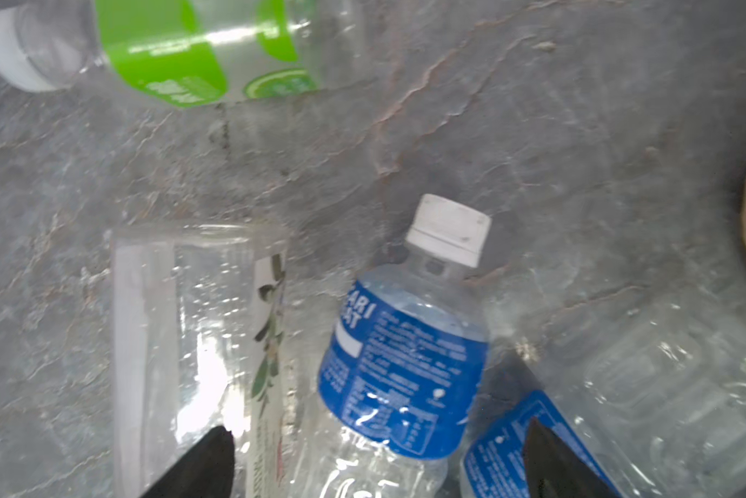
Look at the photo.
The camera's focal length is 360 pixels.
Question: The blue-labelled bottle seen at <401, 369> — depth?
Answer: 13.1 centimeters

Question: How far should the hand move laterally to line up with the blue-labelled bottle seen at <401, 369>?
Answer: 1.0 centimeters right

